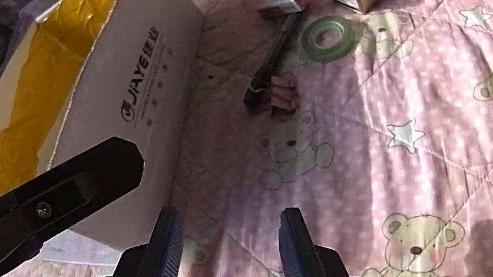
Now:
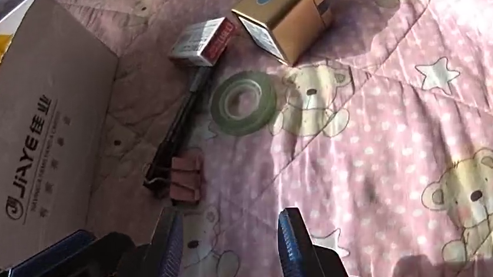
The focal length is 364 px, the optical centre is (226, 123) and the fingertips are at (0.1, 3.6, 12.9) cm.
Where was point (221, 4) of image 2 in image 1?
out of view
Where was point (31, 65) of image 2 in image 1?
[144, 2]
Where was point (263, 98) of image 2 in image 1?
[345, 34]
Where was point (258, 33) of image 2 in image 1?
out of view
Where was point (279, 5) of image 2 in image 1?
out of view
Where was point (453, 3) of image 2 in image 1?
out of view
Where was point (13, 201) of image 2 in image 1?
[127, 106]
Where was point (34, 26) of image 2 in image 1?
out of view
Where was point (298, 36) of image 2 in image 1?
out of view
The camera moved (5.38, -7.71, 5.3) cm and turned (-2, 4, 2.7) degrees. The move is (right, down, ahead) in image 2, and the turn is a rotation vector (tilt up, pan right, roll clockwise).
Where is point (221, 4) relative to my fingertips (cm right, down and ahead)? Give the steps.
In image 1: out of view, so can't triangulate
Estimated depth ≈ 34.4 cm
Right of the camera ≈ -0.5 cm
Down from the camera ≈ -11.7 cm
From the fingertips = (right, down, depth) - fingertips = (-0.5, -11.7, 34.4) - (0.1, 3.6, 12.9) = (-0.6, -15.3, 21.5) cm
Between the fingers? no
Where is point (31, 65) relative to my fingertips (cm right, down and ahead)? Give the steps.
In image 1: (144, 2)
Lens distortion: too large to triangulate
Estimated depth ≈ 26.9 cm
Right of the camera ≈ -16.2 cm
Down from the camera ≈ -4.8 cm
From the fingertips = (right, down, depth) - fingertips = (-16.2, -4.8, 26.9) - (0.1, 3.6, 12.9) = (-16.3, -8.4, 14.0) cm
Between the fingers? no
